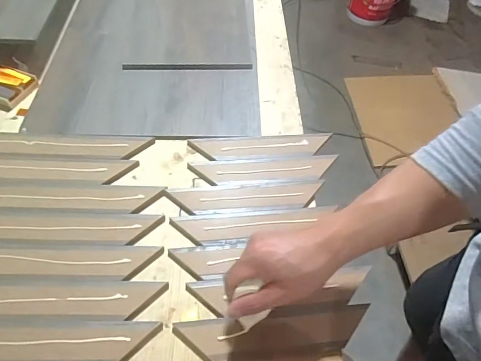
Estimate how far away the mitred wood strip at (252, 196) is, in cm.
52.1
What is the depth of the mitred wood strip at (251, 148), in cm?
57.6
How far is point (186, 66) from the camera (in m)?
0.676
